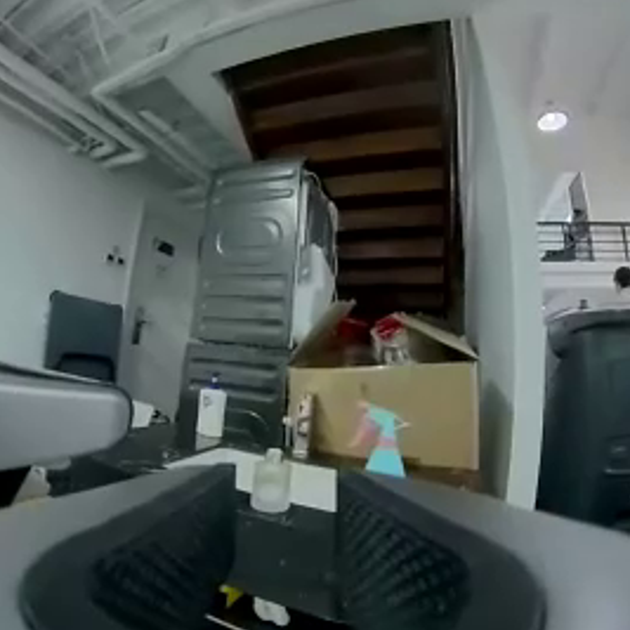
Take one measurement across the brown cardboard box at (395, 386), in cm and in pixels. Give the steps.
Physical size ≈ 52.9 cm
Opposite edges: (289, 371), (478, 398)
Apparent size = √((478 − 289)² + (398 − 371)²) = 191 px
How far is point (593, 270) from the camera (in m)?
4.561
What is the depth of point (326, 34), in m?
1.501
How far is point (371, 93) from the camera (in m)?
1.875
